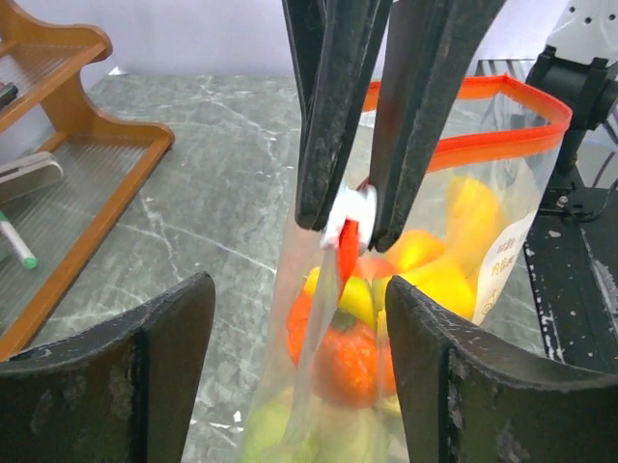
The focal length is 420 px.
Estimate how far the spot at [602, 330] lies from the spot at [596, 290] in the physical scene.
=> Just about 4.4 centimetres.
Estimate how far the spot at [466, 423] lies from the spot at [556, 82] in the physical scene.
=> Just about 46.1 centimetres.
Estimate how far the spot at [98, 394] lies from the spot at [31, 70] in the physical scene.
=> Just about 53.8 centimetres.
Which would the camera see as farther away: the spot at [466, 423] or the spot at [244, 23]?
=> That would be the spot at [244, 23].
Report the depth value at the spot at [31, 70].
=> 47.8 centimetres.
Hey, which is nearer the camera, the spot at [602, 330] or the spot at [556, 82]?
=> The spot at [602, 330] is the nearer one.
